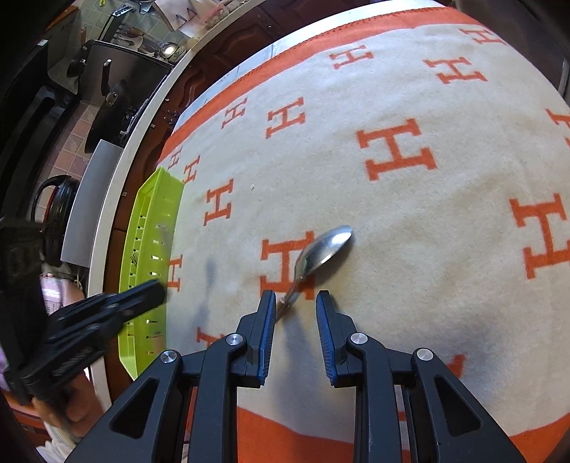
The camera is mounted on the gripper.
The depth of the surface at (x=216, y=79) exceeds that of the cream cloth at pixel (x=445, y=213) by 0.609m.
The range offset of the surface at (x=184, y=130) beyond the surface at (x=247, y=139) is 0.155m.
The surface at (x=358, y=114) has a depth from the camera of 0.145m.
